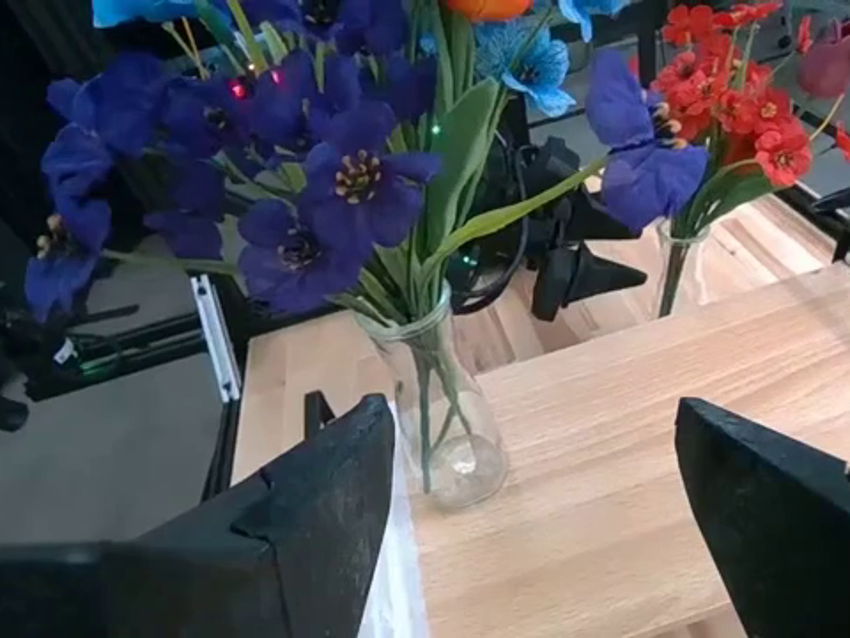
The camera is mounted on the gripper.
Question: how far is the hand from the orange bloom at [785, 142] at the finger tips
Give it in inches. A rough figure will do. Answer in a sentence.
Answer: The orange bloom at [785, 142] is located 14 in from the end effector's fingertips.

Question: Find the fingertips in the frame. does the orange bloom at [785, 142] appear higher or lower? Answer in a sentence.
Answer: In the frame, the orange bloom at [785, 142] appears higher than the fingertips.

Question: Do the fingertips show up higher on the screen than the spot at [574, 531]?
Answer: Yes.

